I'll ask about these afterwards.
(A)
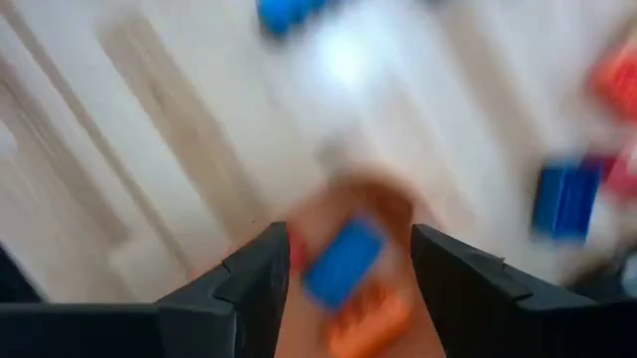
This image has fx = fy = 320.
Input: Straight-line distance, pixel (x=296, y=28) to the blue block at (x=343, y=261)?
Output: Roughly 7.0 inches in a straight line.
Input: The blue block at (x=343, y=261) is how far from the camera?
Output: Depth: 9.7 inches.
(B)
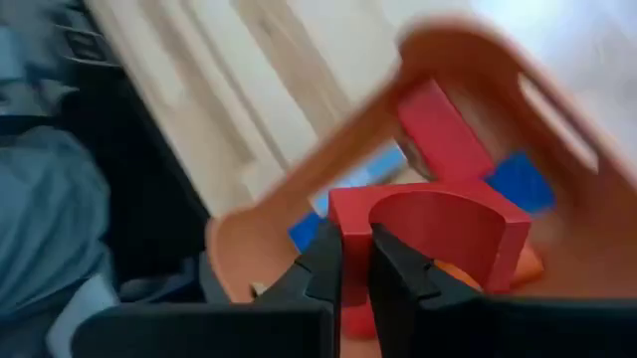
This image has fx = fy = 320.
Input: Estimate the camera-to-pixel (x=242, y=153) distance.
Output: Roughly 11.8 inches.
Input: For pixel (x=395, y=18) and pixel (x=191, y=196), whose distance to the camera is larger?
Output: Pixel (x=191, y=196) sits farther back.
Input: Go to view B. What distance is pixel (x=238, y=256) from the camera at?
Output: 8.8 inches from the camera.
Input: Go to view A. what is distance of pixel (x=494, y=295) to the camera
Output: Estimated at 2.5 inches.
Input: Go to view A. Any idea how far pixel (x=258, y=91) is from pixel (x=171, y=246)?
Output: It comes to 5.4 inches.
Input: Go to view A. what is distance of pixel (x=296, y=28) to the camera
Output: Estimated at 9.5 inches.
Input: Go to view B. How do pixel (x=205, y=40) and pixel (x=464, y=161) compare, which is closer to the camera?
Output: Pixel (x=464, y=161), by the look of it.
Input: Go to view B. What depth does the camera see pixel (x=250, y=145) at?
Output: Its depth is about 11.5 inches.
